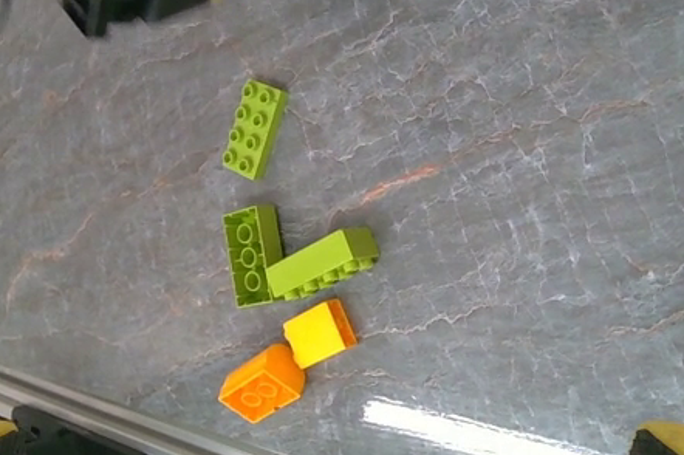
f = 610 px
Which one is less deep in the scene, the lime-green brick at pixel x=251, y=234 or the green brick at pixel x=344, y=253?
The green brick is nearer the lens.

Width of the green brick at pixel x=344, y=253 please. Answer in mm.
I'd put it at 27 mm.

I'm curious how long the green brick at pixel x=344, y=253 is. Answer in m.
I'd guess 0.070 m.

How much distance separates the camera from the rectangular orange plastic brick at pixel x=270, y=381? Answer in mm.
About 384 mm from the camera.

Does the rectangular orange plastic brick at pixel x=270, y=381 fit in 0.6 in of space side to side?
no

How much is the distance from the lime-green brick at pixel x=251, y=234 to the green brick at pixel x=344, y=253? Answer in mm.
Somewhere around 80 mm.

